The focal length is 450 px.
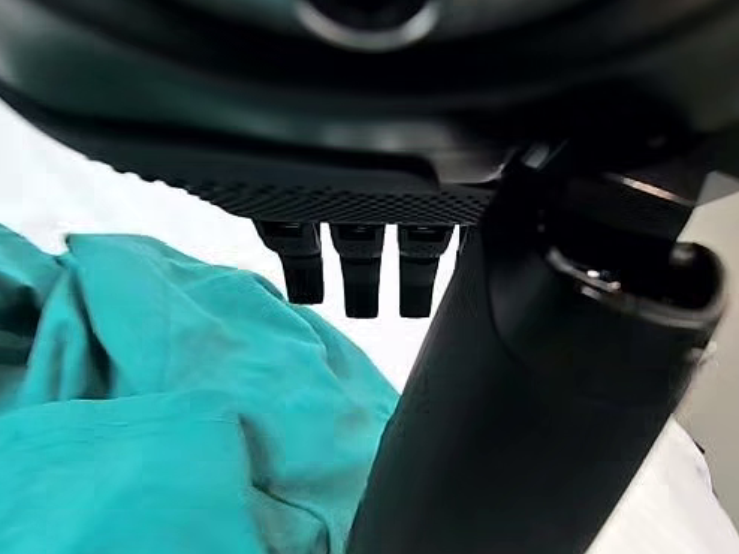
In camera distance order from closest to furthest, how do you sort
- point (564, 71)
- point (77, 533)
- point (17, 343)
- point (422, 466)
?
1. point (564, 71)
2. point (422, 466)
3. point (77, 533)
4. point (17, 343)

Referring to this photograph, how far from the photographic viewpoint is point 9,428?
136 millimetres

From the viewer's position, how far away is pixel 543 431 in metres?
0.066

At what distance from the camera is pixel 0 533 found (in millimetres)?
116

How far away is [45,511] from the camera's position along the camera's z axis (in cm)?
12.1

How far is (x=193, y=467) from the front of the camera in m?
0.133

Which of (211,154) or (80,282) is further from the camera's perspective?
(80,282)

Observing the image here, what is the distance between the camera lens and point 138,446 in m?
0.135

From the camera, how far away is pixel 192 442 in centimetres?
13.8

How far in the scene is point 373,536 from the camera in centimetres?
9.4

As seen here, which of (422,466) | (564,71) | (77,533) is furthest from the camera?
(77,533)

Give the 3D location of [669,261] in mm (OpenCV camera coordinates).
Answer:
(44, -2, 64)

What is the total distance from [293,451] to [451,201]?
0.372 feet

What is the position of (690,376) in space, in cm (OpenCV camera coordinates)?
(4.7, 1.4, 6.2)

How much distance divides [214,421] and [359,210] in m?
0.095

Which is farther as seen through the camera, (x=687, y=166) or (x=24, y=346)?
(x=24, y=346)

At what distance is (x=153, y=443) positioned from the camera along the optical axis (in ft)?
0.446

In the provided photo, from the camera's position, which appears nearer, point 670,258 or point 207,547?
point 670,258

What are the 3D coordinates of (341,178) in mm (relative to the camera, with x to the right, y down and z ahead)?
(-4, -15, 72)

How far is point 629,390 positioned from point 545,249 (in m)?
0.023

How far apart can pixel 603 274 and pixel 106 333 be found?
0.531ft
